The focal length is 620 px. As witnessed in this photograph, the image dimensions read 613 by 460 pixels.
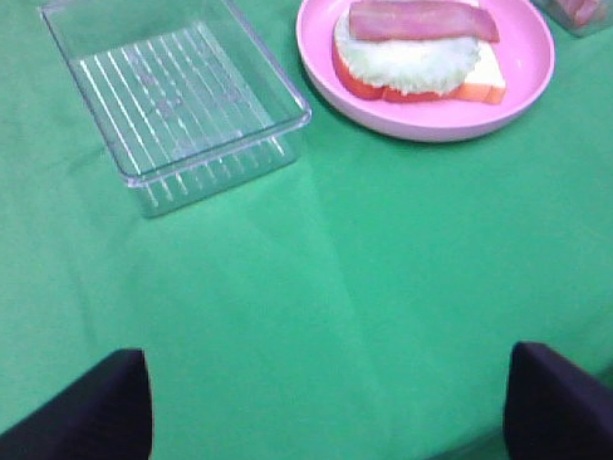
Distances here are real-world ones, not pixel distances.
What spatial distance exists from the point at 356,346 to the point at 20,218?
24.0 centimetres

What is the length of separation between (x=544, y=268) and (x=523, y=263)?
14 mm

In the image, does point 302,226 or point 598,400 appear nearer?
point 598,400

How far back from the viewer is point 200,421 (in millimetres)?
353

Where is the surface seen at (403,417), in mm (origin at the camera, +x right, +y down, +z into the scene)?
(56, 108, 358)

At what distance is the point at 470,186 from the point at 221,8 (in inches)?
9.52

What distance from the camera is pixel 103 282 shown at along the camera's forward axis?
40.1cm

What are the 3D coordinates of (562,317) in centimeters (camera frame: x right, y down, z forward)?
(16.5, 5.7, 39.8)

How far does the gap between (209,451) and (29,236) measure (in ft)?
0.62

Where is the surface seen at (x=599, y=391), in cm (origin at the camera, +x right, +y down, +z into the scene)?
(4.6, 2.5, 9.6)

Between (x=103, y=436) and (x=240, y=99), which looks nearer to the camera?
(x=103, y=436)

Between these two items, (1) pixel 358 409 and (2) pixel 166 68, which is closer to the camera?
(1) pixel 358 409

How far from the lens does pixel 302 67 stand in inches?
20.34

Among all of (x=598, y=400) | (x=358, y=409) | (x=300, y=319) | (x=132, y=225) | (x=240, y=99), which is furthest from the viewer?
(x=240, y=99)

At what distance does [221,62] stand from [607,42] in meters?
0.34

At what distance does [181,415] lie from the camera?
0.35 meters

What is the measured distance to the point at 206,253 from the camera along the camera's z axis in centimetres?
41.5

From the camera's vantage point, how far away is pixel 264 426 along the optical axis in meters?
0.35

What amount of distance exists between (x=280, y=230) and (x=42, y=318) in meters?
0.16

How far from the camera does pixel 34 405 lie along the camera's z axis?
35.6cm

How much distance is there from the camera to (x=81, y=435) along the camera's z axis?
0.297ft

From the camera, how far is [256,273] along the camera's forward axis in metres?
0.41

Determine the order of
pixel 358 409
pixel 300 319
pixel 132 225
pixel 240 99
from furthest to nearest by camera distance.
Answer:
pixel 240 99
pixel 132 225
pixel 300 319
pixel 358 409
